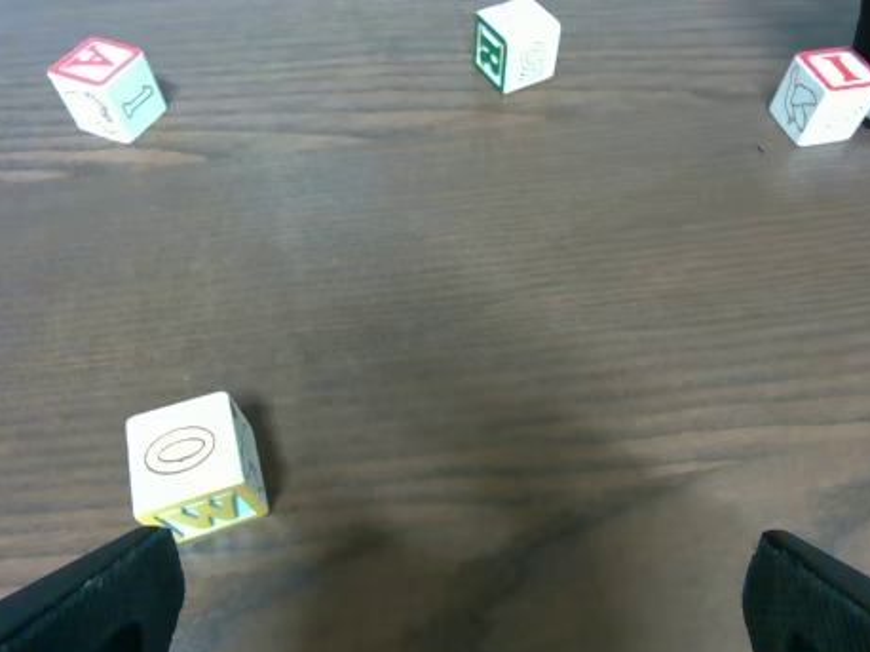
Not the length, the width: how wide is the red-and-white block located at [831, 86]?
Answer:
4.1 cm, roughly.
